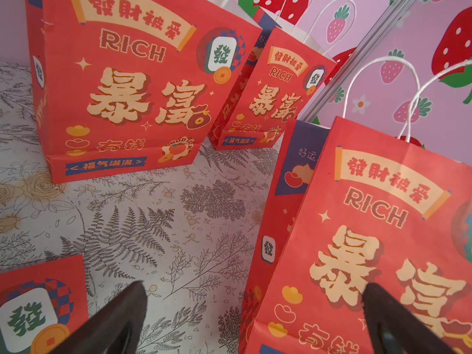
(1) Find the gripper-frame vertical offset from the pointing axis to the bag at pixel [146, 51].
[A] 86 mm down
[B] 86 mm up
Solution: [B] 86 mm up
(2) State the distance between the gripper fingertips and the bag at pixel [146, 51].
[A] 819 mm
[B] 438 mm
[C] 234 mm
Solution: [C] 234 mm
